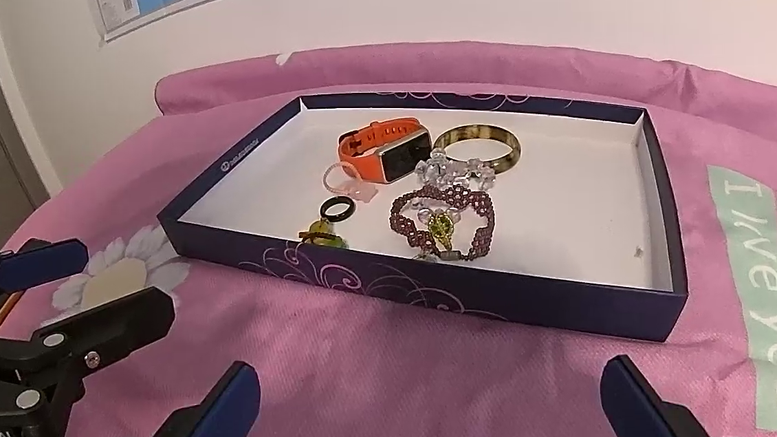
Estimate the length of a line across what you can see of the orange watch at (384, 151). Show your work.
Physical size ≈ 5.5 cm
Edges: (351, 164), (429, 134)
Size in pixels = √((429 - 351)² + (164 - 134)²) = 84 px
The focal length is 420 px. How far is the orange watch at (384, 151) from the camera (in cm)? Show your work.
Distance from the camera = focal length × physical size / size in pixels = 420 × 5.5 / 84 = 27.5 cm
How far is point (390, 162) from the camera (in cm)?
26.7
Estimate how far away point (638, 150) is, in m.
0.273
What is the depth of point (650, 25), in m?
0.307
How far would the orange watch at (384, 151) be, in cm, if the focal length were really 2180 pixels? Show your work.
Distance from the camera = focal length × physical size / size in pixels = 2180 × 5.5 / 84 = 142.7 cm
